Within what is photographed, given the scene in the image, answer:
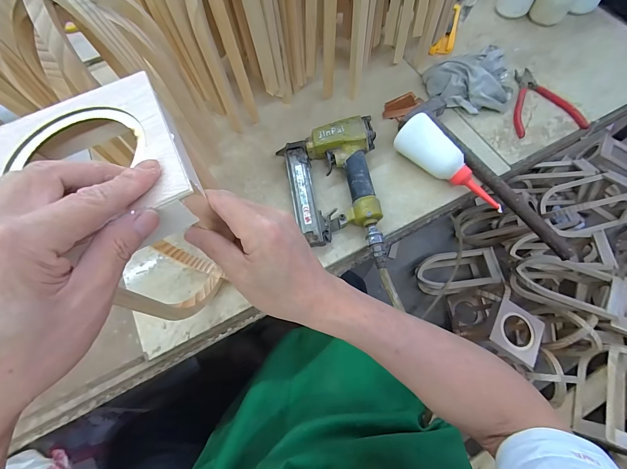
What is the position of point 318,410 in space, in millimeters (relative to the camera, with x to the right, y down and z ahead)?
(9, 271, 458)

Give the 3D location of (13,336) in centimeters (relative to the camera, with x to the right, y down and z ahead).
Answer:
(-11.7, 4.0, 11.7)

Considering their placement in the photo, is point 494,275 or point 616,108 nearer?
point 616,108

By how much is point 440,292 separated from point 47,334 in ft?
3.252

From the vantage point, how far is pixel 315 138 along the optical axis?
1.509 feet

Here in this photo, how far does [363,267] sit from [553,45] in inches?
30.73

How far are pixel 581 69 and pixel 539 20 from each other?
0.135 meters

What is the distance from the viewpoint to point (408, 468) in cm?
34.6

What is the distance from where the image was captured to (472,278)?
1096 millimetres

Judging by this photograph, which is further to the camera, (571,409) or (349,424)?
(571,409)

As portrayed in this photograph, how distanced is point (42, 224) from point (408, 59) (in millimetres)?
621

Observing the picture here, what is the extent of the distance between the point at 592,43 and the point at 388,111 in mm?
428

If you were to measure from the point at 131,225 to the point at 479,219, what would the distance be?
4.037 feet

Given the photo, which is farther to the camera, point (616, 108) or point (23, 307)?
point (616, 108)

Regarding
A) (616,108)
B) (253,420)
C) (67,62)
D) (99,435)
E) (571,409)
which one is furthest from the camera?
(571,409)

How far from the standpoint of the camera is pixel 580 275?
88.6cm

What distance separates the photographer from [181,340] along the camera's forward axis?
394 millimetres

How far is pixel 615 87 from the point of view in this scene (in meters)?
0.518

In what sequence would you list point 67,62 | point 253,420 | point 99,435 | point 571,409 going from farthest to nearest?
point 571,409
point 99,435
point 253,420
point 67,62

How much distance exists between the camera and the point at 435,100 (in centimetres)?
49.8

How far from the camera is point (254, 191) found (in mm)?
478

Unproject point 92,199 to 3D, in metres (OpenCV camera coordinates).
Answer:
(-0.107, -0.017, 0.145)

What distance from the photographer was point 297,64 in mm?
484
